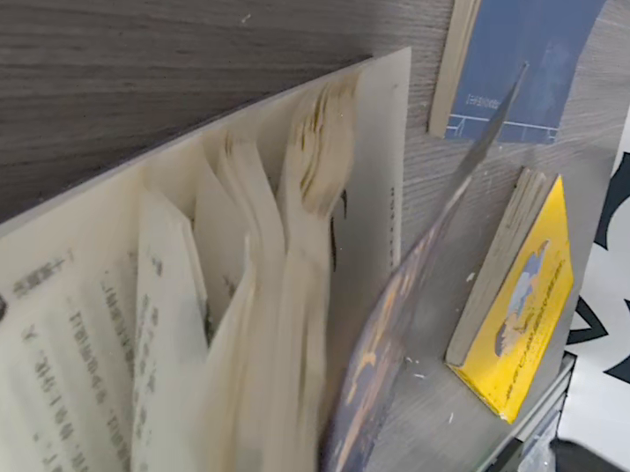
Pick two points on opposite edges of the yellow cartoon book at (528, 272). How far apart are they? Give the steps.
True span ≈ 15.2 cm
Edge pixels: (478, 394), (563, 191)
Span in pixels = sqrt((563 - 478)^2 + (394 - 191)^2) = 220 px
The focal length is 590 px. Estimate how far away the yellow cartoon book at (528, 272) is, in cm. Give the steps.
Distance from the camera = focal length * true span / span in pixels = 590 * 15.2 / 220 = 40.8 cm
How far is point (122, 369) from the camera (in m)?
0.17
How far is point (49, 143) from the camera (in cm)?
14.1
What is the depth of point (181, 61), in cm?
16.4
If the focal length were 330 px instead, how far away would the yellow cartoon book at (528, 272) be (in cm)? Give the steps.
Distance from the camera = focal length * true span / span in pixels = 330 * 15.2 / 220 = 22.8 cm
